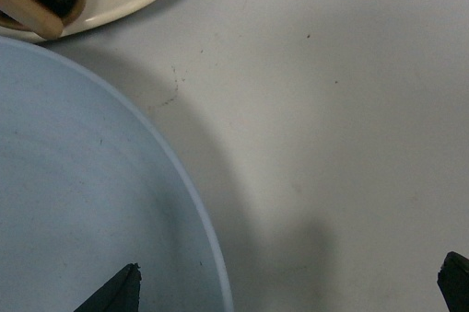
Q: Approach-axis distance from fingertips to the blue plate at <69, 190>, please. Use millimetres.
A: 40 mm forward.
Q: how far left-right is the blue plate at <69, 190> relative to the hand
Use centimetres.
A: Probably 7.3 cm to the left.
